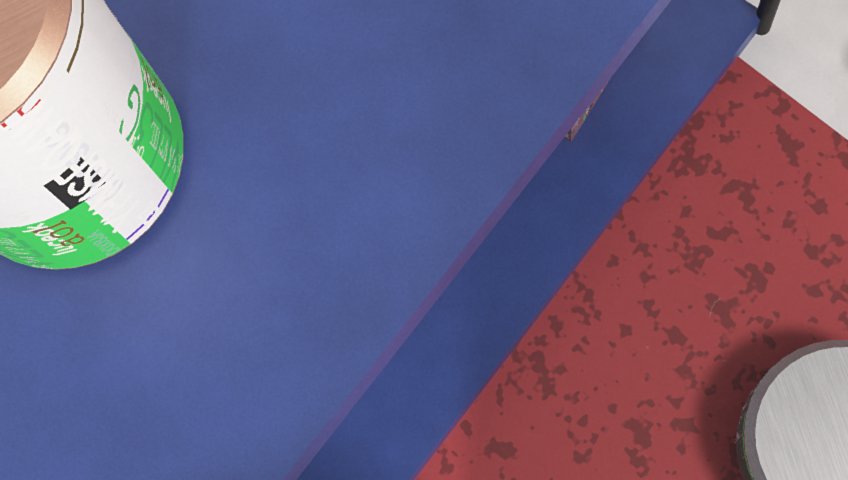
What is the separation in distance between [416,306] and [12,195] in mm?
121

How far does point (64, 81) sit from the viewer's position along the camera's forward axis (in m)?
0.32

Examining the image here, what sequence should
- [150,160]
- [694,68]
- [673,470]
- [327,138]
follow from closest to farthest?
[150,160] → [327,138] → [673,470] → [694,68]

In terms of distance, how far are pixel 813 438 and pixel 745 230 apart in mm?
107

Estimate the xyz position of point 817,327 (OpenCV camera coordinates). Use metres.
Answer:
(0.176, 0.039, 0.595)

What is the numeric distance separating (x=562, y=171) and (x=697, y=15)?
100 mm

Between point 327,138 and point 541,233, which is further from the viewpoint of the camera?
point 541,233

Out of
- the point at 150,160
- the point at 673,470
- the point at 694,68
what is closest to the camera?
the point at 150,160

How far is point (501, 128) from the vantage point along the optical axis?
1.349ft

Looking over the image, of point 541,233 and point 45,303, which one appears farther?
point 541,233

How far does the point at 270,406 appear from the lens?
0.39 m

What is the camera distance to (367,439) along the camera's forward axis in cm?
58.7

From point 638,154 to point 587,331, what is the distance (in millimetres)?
85

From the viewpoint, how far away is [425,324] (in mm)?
599

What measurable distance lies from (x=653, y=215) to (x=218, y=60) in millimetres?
261

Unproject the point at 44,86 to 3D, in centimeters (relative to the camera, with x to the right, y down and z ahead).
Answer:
(-9.0, -3.6, 31.4)

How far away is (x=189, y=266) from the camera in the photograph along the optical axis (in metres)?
0.41

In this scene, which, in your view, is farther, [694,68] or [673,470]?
[694,68]

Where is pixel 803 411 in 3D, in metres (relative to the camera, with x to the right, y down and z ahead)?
(0.157, 0.071, 0.551)

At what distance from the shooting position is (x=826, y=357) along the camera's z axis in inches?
21.89

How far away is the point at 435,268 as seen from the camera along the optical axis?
0.40m

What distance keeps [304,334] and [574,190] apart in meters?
0.24

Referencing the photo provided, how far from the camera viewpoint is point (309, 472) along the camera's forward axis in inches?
23.04
